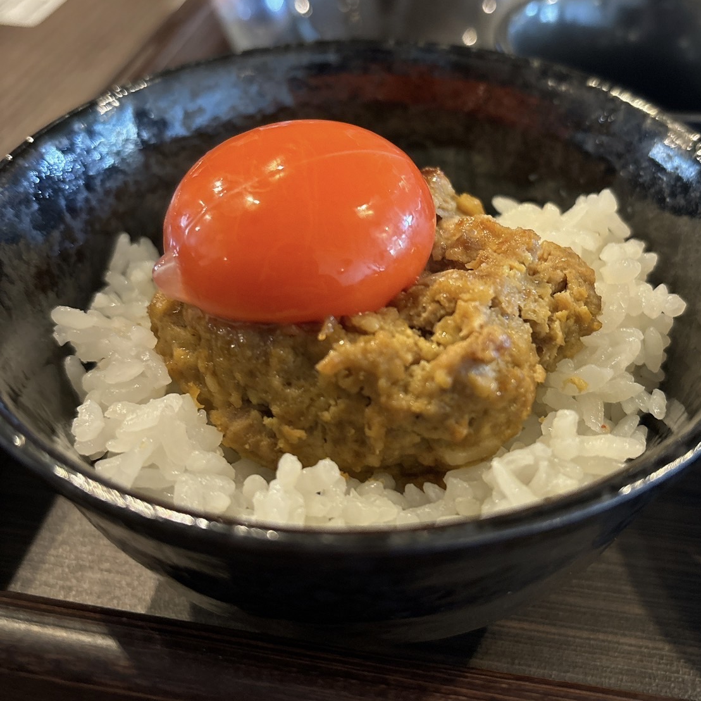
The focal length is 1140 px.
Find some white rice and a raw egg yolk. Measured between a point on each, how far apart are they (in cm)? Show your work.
White rice: pixel (320, 496), depth ≈ 15.9 cm
Raw egg yolk: pixel (295, 224), depth ≈ 16.0 cm
Difference across the image ≈ 3.8 cm
Depth difference = 16.0 - 15.9 = 0.1 cm
Straight-line distance = sqrt(difference across the image^2 + depth difference^2) = sqrt(3.8^2 + 0.1^2) = 3.8 cm
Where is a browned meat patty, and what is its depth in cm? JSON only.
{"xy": [395, 354], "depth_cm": 15.8}
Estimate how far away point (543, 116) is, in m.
0.208
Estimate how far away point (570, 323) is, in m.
0.174
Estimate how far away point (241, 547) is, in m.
0.134
